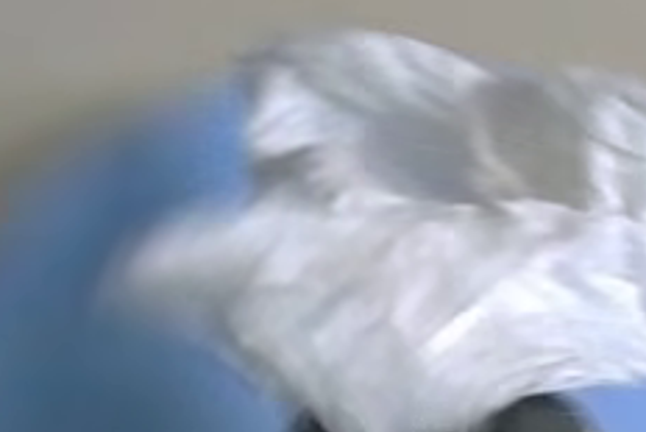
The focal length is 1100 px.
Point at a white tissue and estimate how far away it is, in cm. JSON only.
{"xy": [466, 238], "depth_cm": 10.6}
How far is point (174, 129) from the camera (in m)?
0.20
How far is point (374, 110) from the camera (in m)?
0.12
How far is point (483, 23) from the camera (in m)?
0.26
